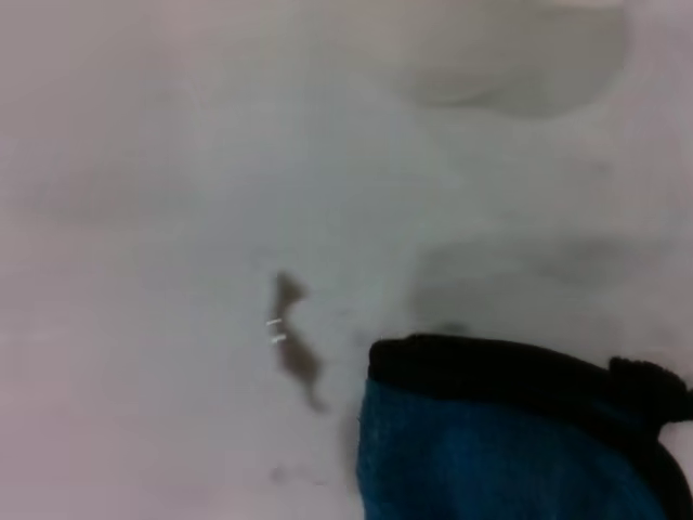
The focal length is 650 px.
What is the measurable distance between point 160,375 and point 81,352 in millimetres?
26

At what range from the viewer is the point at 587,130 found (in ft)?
0.678

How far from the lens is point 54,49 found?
0.202 metres

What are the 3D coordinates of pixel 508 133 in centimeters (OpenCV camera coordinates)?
(4.8, -4.0, 20.6)

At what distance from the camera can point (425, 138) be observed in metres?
0.205

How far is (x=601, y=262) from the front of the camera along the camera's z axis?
20.6cm

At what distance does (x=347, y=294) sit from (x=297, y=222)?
0.090 feet

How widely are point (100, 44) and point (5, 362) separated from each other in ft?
0.340

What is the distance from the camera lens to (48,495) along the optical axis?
0.208 metres

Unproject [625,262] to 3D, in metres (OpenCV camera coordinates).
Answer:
(0.085, 0.000, 0.206)

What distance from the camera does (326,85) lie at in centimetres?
20.4

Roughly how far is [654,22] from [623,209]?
6.0cm

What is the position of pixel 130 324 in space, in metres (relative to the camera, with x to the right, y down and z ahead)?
(-0.070, 0.020, 0.207)

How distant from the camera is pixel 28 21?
0.201m

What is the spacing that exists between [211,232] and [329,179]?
41 millimetres

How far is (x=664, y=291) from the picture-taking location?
20.7 centimetres

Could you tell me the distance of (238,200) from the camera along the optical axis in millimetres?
206

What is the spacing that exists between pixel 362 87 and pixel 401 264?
57mm
